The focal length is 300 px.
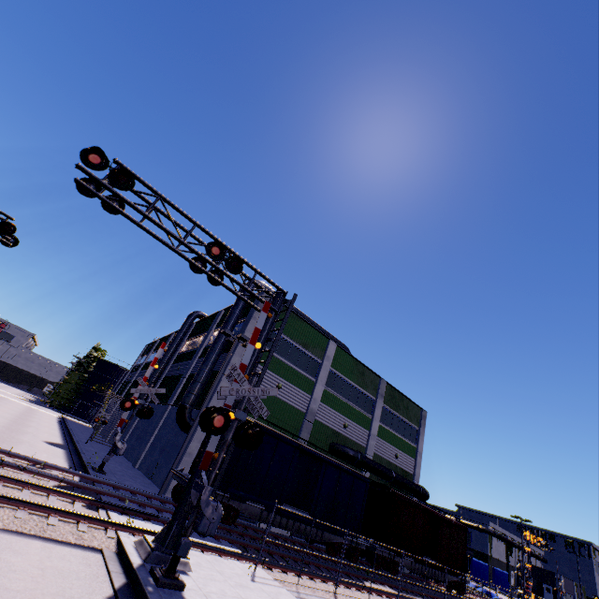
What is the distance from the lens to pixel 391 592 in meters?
14.7

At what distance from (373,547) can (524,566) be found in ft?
131

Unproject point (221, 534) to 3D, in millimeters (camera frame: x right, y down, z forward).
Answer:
(-3256, 9806, 12477)

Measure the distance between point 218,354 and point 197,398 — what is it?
329 cm

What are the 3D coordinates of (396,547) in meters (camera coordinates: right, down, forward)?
(6.64, 16.97, 20.53)

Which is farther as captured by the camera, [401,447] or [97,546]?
[401,447]

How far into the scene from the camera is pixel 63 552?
276 inches

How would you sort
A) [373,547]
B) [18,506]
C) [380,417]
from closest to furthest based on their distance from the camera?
[18,506] < [373,547] < [380,417]

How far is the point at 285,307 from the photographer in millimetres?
25781

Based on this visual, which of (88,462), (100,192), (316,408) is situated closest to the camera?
(100,192)

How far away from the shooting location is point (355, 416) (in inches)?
1102

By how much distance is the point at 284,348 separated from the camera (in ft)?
81.7

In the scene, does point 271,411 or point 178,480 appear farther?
point 271,411

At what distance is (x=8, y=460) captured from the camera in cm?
1185

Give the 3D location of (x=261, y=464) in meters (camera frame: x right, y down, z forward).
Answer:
(-2.01, 8.74, 15.84)

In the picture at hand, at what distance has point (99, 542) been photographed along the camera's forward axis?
797cm

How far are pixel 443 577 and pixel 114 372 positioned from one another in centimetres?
6816

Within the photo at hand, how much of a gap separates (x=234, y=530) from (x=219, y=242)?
45.6 ft

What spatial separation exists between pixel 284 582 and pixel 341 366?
730 inches

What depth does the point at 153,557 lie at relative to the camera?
7473mm

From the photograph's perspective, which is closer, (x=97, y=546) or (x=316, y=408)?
(x=97, y=546)

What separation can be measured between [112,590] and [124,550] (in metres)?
1.64

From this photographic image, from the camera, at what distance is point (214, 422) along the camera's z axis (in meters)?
8.16
